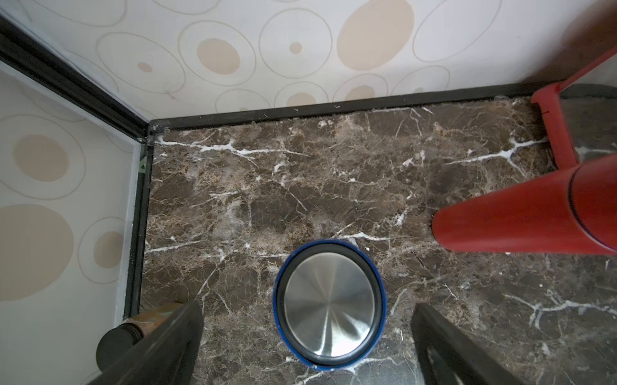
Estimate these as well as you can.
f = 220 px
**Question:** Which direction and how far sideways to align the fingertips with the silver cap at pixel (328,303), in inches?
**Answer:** 0.5 inches right to line up with the silver cap at pixel (328,303).

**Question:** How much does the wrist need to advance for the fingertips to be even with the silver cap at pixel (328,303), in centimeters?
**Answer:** The silver cap at pixel (328,303) is 1.8 centimeters ahead.

